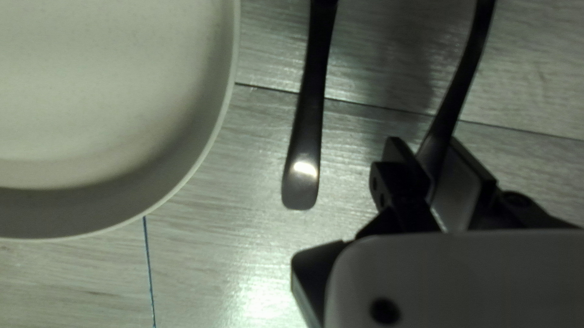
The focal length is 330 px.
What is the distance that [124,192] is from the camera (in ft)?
0.595

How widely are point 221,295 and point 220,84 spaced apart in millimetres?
172

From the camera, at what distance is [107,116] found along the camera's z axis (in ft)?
0.548

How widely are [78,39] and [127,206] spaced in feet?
0.277

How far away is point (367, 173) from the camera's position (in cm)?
18.8

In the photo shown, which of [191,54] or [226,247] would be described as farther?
[226,247]

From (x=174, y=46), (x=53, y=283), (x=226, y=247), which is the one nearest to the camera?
(x=174, y=46)

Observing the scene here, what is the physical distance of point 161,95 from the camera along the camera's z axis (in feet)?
0.524

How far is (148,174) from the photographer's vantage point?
6.96 inches

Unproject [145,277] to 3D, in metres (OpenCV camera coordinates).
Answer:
(-0.103, 0.084, 0.237)

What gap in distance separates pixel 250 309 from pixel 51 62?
208 millimetres

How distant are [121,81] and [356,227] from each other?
0.156 m

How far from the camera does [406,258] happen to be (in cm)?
7.8

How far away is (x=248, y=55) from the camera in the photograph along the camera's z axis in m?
0.153

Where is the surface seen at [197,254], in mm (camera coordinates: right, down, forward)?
(-62, 63, 224)

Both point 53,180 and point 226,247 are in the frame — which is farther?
point 226,247

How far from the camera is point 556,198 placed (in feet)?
0.647
